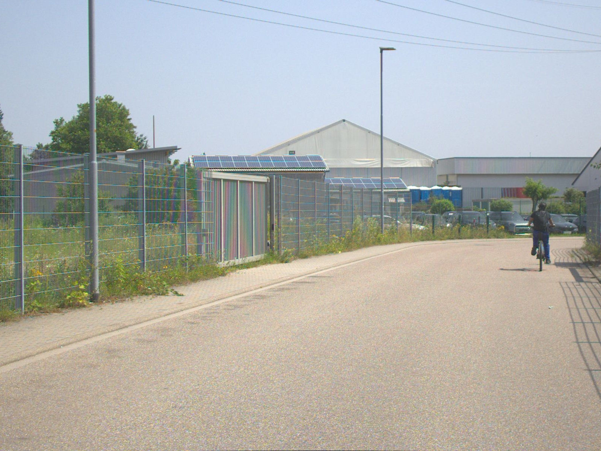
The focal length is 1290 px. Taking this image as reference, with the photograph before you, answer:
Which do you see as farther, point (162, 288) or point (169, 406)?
point (162, 288)

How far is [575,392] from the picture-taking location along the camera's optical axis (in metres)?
10.5

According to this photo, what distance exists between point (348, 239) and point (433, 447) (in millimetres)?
31292

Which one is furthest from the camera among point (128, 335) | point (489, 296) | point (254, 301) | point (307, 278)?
point (307, 278)

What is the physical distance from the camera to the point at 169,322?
1594 centimetres

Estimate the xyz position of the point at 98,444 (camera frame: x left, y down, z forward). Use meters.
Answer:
(1.26, 1.36, 8.05)

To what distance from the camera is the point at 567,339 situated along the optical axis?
1472cm

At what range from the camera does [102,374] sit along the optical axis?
36.6 ft

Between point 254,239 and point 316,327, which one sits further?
point 254,239

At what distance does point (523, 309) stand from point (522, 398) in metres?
8.56

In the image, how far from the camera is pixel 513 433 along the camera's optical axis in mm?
8627

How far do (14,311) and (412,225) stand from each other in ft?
131

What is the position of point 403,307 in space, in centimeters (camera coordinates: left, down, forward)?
(-148, 118, 1846)

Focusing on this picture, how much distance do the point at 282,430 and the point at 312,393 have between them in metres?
1.64

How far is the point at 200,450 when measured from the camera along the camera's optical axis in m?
7.84

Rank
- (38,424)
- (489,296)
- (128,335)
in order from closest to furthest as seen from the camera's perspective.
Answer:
(38,424) < (128,335) < (489,296)

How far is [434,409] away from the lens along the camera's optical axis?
9.53 m

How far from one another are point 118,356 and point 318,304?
6869 mm

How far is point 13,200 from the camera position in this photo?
49.7 ft

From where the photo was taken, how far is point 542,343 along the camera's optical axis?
46.6ft

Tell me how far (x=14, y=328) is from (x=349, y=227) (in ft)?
88.6

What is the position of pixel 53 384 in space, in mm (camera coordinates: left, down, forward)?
(2029, 1296, 10593)

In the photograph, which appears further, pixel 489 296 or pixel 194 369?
pixel 489 296
